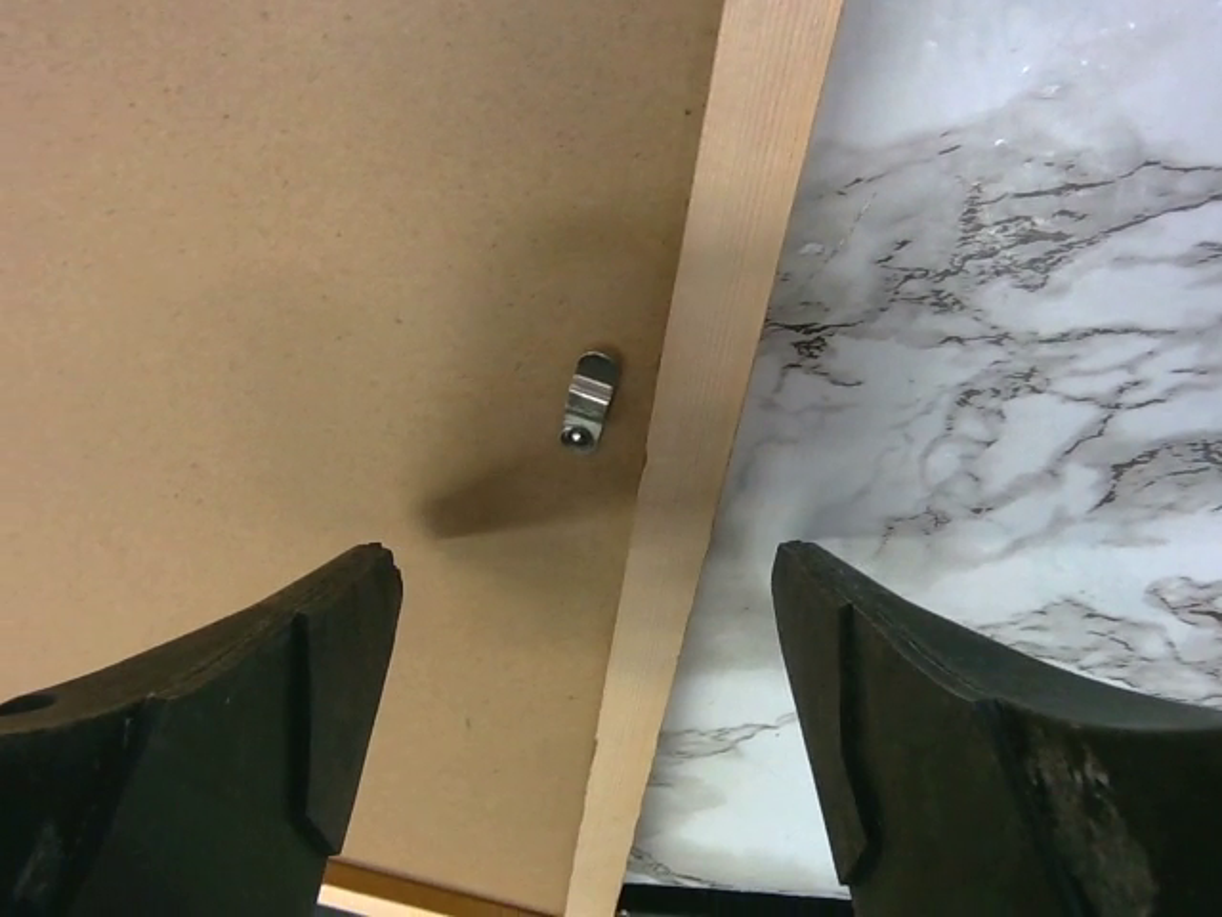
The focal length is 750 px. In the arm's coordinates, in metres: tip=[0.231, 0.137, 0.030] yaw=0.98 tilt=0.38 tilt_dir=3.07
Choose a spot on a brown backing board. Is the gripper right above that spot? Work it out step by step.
Brown backing board: pixel (319, 239)
Where the gripper would land: (598, 526)
Gap right in the image ≈ -0.051 m
Gap up in the image ≈ 0.058 m
Image right, in the arm's axes = (cos(yaw), sin(yaw)) = (cos(0.98), sin(0.98)) = (0.557, 0.830)
Image up, in the arm's axes = (-sin(yaw), cos(yaw)) = (-0.830, 0.557)
Move = gap right * image right + gap up * image up = -0.051 * (0.557, 0.830) + 0.058 * (-0.830, 0.557) = (-0.077, -0.010) m
Target = tip + move = (0.231, 0.137) + (-0.077, -0.010) = (0.154, 0.127) m
Length of the move = sqrt((-0.077)^2 + (-0.010)^2) = 0.078 m
Lined up (within 0.02 m)? 0.078 >= 0.02, so no
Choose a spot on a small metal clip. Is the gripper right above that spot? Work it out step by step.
Small metal clip: pixel (596, 377)
Where the gripper would land: (598, 526)
Gap right in the image ≈ 0.000 m
Gap up in the image ≈ 0.035 m
Image right, in the arm's axes = (cos(yaw), sin(yaw)) = (cos(0.98), sin(0.98)) = (0.557, 0.830)
Image up, in the arm's axes = (-sin(yaw), cos(yaw)) = (-0.830, 0.557)
Move = gap right * image right + gap up * image up = 0.000 * (0.557, 0.830) + 0.035 * (-0.830, 0.557) = (-0.029, 0.019) m
Target = tip + move = (0.231, 0.137) + (-0.029, 0.019) = (0.202, 0.156) m
Length of the move = sqrt((-0.029)^2 + 0.019^2) = 0.035 m
Lined up (within 0.02 m)? 0.035 >= 0.02, so no
